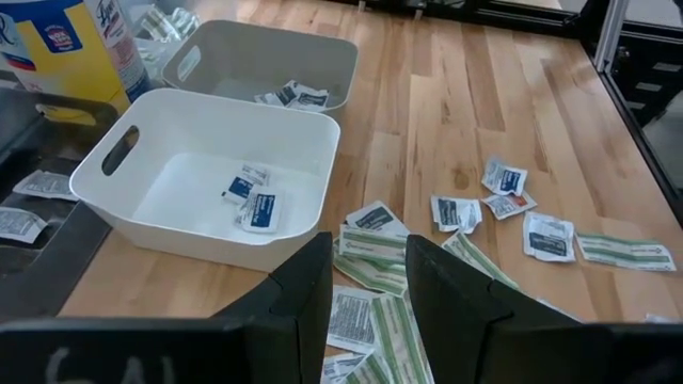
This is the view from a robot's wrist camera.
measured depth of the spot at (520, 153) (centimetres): 43.7
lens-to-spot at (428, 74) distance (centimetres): 52.9
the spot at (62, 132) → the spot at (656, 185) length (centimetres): 67.8
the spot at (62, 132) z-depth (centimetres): 34.8
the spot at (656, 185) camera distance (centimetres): 42.1
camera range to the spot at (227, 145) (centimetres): 37.0
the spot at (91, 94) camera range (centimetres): 32.0
